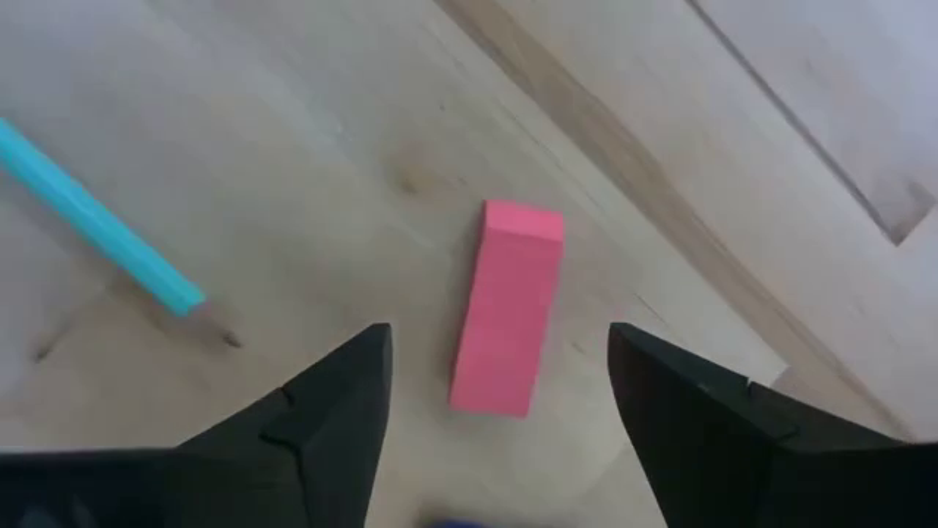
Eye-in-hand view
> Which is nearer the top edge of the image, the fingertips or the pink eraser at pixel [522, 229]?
the pink eraser at pixel [522, 229]
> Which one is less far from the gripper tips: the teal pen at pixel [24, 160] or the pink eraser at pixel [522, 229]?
pink eraser
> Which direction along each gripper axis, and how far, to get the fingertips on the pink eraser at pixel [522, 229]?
0.2 cm right, 2.3 cm up and 1.0 cm forward
